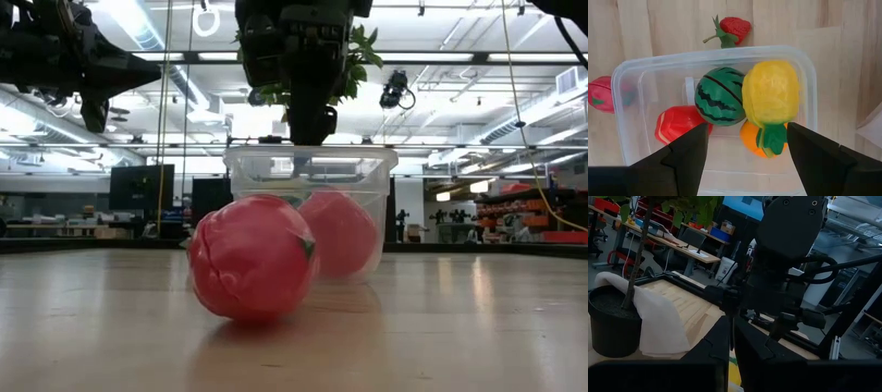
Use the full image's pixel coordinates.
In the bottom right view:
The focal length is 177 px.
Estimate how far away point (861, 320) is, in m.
4.675
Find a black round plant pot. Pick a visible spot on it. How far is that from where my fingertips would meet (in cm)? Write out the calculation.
Where the fingertips would meet: at (731, 326), depth ≈ 11.0 cm
Black round plant pot: at (613, 326), depth ≈ 29.4 cm
Forward = object depth - fingertip depth = 29.4 - 11.0 = 18.4 cm
Right of the fingertips ≈ -18.1 cm
Down from the fingertips ≈ 3.4 cm
Total distance = √(forward² + right² + down²) = √(18.4² + (-18.1)² + 3.4²) = 26.0 cm
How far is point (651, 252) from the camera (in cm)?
354.5
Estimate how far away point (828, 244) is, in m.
4.976
